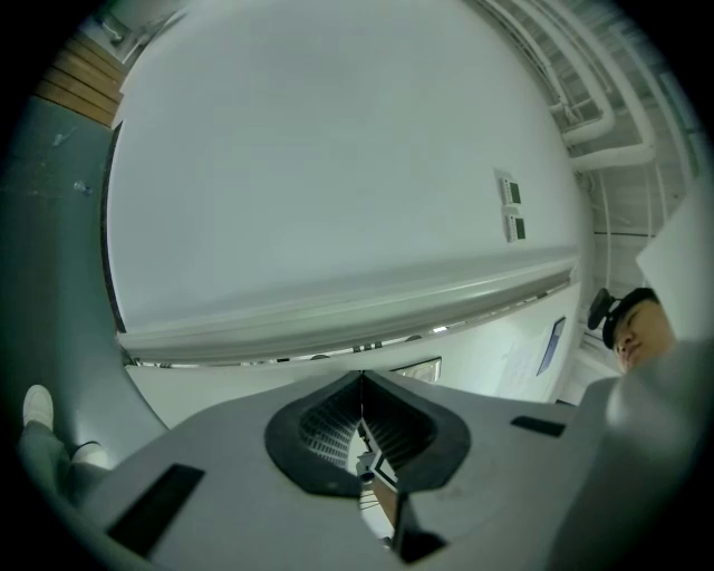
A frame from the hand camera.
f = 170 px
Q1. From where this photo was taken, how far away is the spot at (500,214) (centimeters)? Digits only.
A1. 37.5

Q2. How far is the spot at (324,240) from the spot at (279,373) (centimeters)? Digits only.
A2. 30.2

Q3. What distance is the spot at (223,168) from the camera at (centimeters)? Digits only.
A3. 27.2

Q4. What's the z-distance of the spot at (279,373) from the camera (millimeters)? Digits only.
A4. 325

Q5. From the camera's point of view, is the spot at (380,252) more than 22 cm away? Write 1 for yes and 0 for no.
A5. 1

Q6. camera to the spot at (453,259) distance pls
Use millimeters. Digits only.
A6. 374

